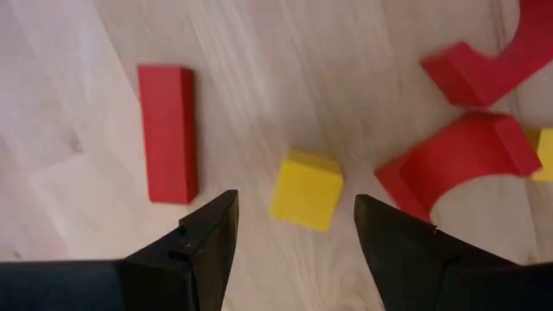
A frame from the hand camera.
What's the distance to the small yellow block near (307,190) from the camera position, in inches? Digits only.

5.2

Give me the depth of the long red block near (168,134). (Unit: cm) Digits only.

14.8

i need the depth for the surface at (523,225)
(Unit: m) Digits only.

0.154

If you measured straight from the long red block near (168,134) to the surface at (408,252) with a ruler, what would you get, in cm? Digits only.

12.5

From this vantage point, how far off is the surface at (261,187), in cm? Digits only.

16.5

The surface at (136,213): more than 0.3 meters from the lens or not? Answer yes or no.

no

